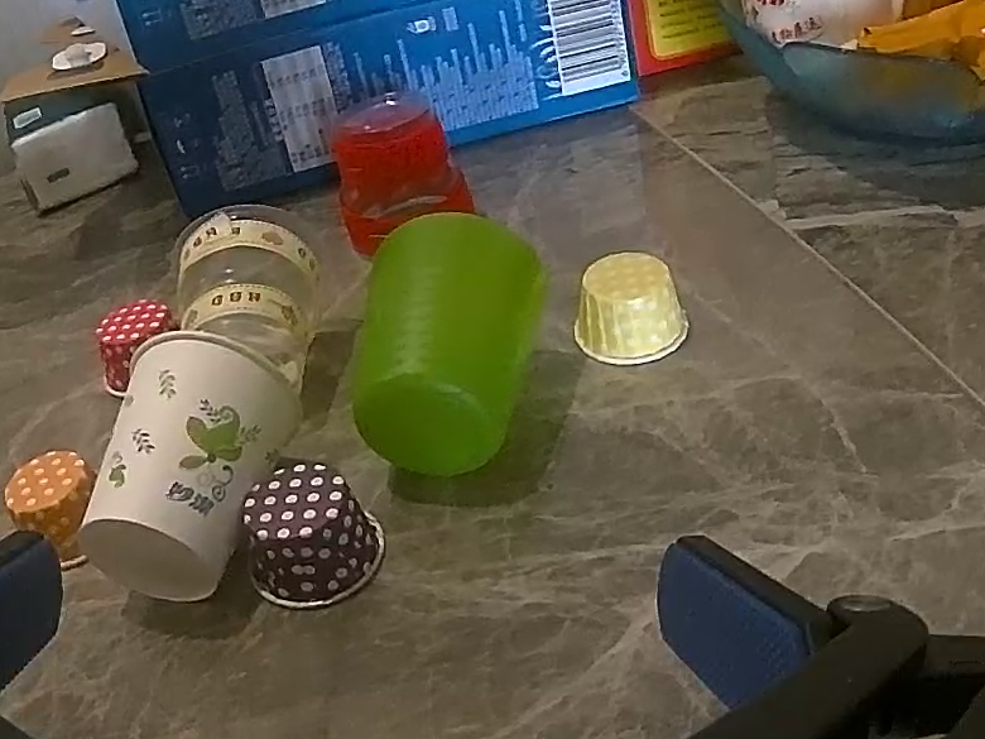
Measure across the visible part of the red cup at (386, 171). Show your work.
Real size ≈ 6.2 cm
Edge pixels: (338, 193), (448, 145)
Size in pixels = sqrt((448 - 338)^2 + (193 - 145)^2) = 120 px
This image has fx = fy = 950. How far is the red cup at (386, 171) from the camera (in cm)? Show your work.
Depth = focal length * real size / size in pixels = 950 * 6.2 / 120 = 49.1 cm
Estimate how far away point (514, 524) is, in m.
0.32
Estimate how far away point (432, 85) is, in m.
0.58
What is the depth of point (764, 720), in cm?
6.7
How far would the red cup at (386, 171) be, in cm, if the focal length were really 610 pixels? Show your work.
Depth = focal length * real size / size in pixels = 610 * 6.2 / 120 = 31.5 cm
